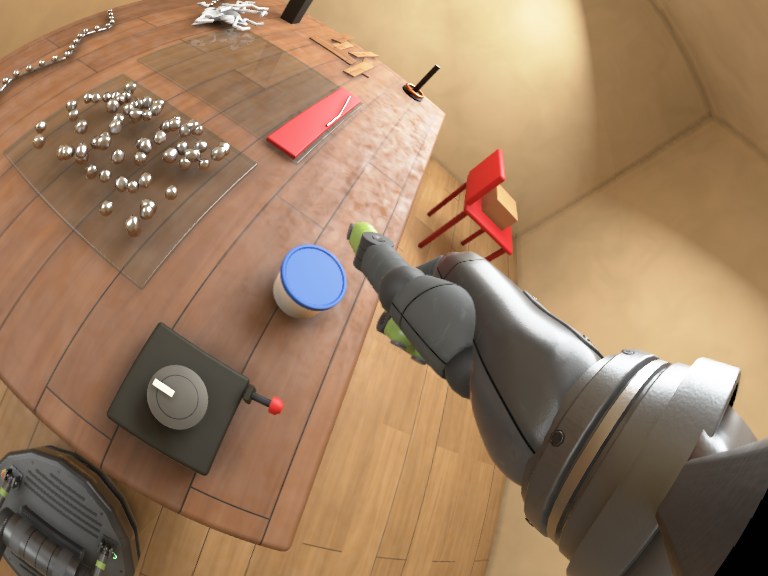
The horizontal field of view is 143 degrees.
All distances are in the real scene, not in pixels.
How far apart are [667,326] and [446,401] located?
1416mm

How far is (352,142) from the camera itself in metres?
0.773

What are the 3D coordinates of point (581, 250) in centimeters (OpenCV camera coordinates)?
(164.2, -31.2, 217.9)

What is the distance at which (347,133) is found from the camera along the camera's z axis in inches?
30.64

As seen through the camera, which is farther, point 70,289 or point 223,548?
point 223,548

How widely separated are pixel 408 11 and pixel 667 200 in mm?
2452

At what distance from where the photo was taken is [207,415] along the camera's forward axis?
297 mm

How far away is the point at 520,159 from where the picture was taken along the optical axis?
241.1 centimetres

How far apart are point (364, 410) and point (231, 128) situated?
118.6cm

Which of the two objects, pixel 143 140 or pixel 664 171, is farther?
pixel 664 171

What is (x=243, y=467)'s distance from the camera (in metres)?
0.340

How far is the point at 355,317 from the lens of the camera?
556 millimetres

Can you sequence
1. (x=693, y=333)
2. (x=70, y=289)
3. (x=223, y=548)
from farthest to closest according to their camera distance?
(x=693, y=333), (x=223, y=548), (x=70, y=289)

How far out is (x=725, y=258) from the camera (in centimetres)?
100.2

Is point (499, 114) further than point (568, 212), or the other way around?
point (568, 212)

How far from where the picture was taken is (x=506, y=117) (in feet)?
7.100

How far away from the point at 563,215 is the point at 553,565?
284.2 centimetres

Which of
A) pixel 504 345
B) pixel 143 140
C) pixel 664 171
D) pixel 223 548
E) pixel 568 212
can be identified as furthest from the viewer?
pixel 568 212

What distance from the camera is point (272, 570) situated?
0.748 metres

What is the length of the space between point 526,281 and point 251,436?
8.791 feet

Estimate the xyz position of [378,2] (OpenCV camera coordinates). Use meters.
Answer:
(-0.043, -2.228, 1.663)

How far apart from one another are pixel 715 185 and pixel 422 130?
221.7 centimetres

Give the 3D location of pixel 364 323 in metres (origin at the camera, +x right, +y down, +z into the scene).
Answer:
(-0.036, 0.065, 0.562)
